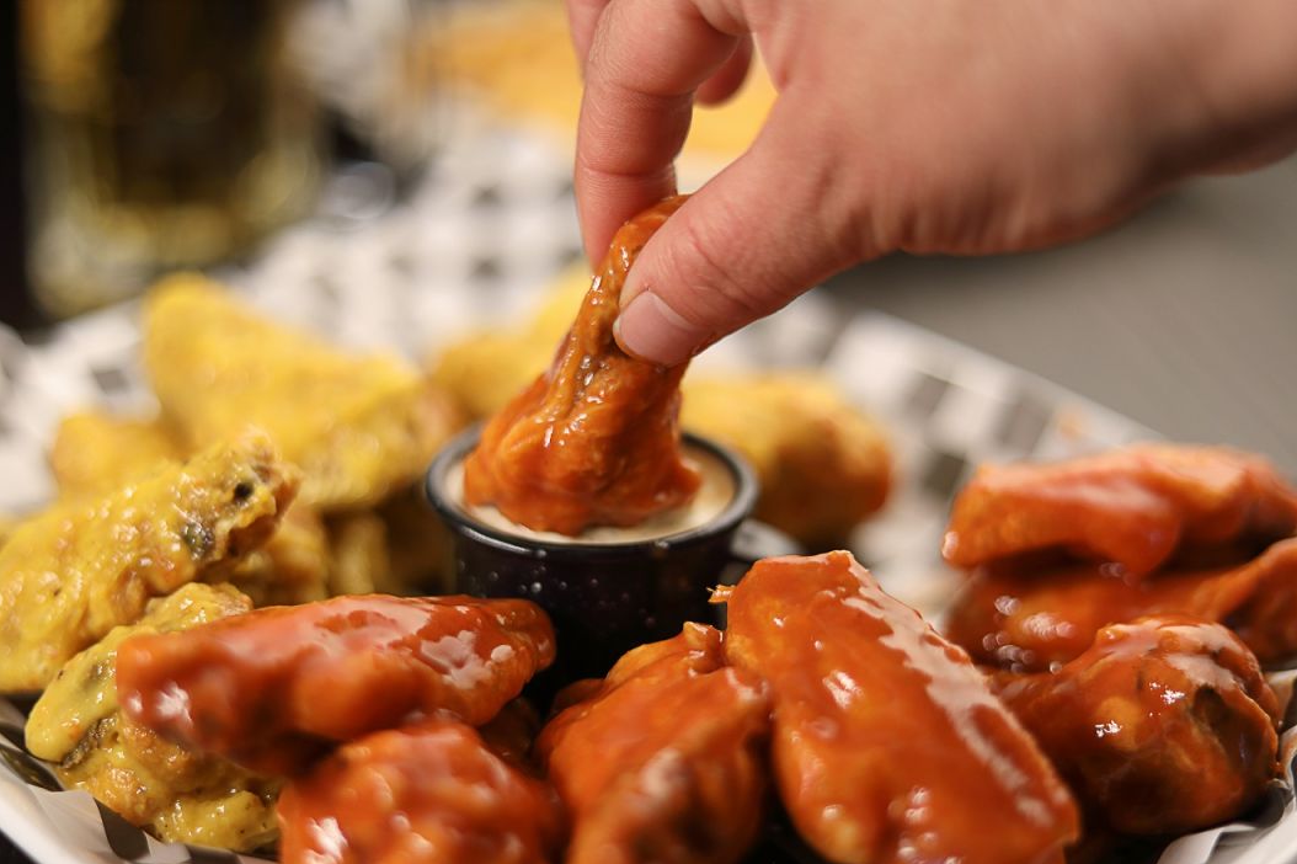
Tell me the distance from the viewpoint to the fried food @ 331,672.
39.0 cm from the camera.

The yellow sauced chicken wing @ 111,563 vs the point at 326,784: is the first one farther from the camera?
Yes.

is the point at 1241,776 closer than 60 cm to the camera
Yes.

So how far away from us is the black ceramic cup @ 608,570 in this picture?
The camera is 46.0 cm from the black ceramic cup @ 608,570.

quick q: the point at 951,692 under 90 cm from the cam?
Yes.

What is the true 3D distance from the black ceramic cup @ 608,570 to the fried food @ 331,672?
The distance is about 8.7 cm.

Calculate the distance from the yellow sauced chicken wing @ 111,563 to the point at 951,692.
Looks like 17.7 cm.

